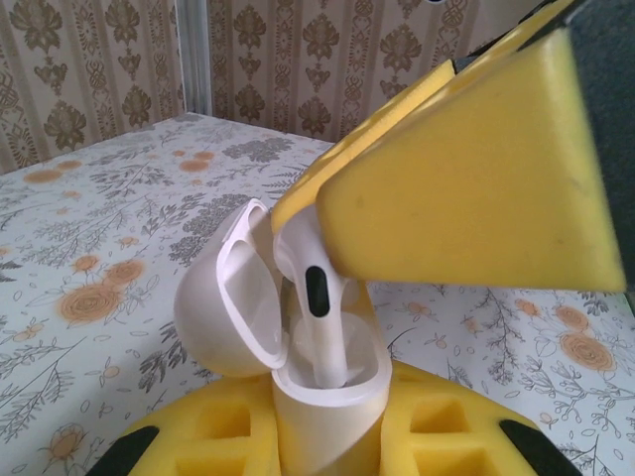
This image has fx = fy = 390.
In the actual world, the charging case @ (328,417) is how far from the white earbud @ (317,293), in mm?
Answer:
20 mm
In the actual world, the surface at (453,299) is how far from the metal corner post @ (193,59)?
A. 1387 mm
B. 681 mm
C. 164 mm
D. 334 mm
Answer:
B. 681 mm
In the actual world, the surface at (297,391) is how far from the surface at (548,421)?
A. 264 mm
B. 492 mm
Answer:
A. 264 mm
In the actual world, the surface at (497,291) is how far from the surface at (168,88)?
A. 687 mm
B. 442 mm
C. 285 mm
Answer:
A. 687 mm
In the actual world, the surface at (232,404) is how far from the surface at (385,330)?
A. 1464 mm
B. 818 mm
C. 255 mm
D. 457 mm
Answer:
C. 255 mm
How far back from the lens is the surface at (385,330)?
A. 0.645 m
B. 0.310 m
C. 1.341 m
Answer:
B. 0.310 m
